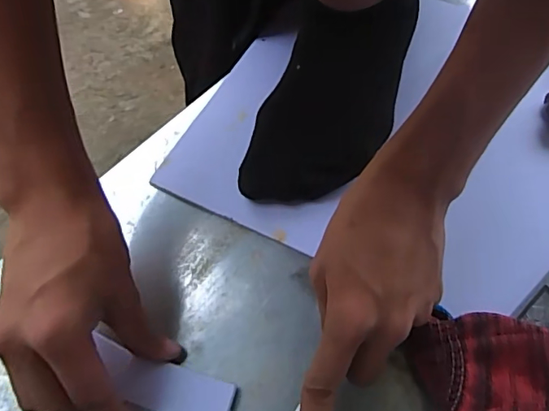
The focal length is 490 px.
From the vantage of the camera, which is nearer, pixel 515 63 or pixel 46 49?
pixel 515 63

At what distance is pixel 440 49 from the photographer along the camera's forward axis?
0.453 meters

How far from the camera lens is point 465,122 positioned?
0.248 metres

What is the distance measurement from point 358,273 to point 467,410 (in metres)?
0.103

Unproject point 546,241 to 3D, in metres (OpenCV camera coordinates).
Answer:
(0.207, 0.028, 0.342)

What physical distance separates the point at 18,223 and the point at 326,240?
0.168 m

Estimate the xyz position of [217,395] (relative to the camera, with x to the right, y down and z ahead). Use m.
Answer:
(-0.031, 0.116, 0.324)

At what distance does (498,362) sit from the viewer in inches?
11.05

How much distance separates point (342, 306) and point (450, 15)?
341 millimetres

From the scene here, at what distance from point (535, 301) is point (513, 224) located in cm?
7.0

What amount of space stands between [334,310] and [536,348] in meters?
0.131

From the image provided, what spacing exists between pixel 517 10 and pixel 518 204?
17.7 cm

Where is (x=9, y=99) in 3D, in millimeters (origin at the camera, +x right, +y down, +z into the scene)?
(-133, -56, 276)

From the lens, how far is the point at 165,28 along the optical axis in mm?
1467

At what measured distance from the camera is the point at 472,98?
0.243 meters

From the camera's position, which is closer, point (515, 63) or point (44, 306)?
point (515, 63)

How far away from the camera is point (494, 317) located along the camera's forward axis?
29.4cm

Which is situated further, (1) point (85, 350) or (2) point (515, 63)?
(1) point (85, 350)

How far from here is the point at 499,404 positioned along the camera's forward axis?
269mm

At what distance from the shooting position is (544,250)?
0.341m

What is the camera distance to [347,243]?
26.1 centimetres
